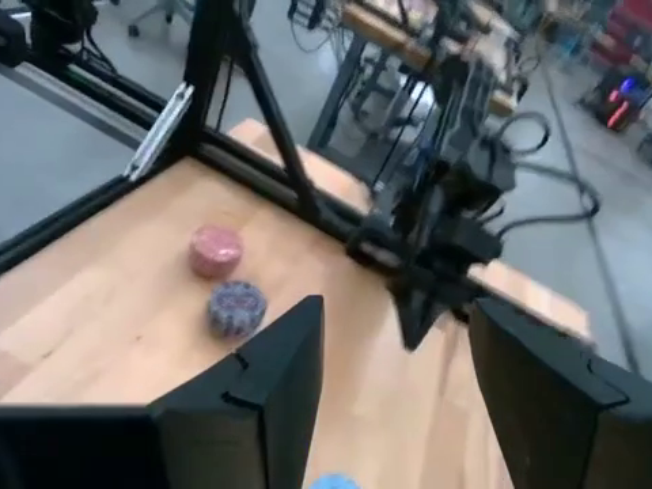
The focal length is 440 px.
The point at (295,91) is more remote from the camera than the point at (59,268) by 236.1 cm.
Between the point at (361,197) and the point at (443,292), the lens is nearest to the point at (443,292).
Seen from the camera, the point at (224,56) lies at a depth of 59.0 cm.
A straight line from the point at (224,56) to the point at (469,462) would be 58.6 cm long.
The point at (443,292) and the point at (59,268) are 40.2 cm apart.
